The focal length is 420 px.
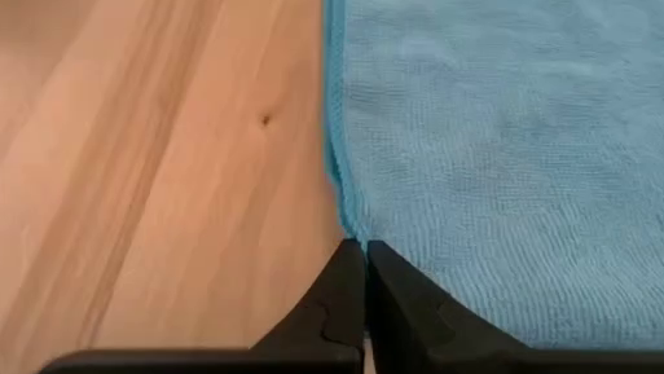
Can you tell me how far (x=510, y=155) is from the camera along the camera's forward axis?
144mm

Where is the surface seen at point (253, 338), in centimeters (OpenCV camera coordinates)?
(-2.1, 4.0, 11.1)

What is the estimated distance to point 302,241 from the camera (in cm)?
12.5

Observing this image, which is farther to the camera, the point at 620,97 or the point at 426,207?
the point at 620,97

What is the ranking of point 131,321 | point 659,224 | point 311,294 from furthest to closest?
point 659,224
point 131,321
point 311,294

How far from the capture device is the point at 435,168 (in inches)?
5.45

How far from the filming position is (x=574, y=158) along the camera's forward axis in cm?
14.5

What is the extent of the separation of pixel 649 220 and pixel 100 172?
0.177 meters

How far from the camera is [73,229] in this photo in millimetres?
119

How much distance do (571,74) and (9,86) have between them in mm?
202

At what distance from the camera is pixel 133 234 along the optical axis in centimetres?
12.0

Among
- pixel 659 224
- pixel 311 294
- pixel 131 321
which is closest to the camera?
pixel 311 294

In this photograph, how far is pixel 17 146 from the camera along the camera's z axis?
0.423 feet

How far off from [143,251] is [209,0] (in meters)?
0.104

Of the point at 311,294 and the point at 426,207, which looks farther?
the point at 426,207

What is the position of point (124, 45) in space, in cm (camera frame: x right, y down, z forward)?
(-7.5, -5.1, 15.1)

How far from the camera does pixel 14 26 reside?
5.91 inches

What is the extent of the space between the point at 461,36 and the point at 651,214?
93 millimetres

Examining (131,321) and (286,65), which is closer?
(131,321)

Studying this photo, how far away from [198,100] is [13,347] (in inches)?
3.44

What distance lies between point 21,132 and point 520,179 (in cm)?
16.2

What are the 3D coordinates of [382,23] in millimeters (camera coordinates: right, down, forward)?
(20, -64, 165)

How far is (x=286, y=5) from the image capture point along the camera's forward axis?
0.556 ft
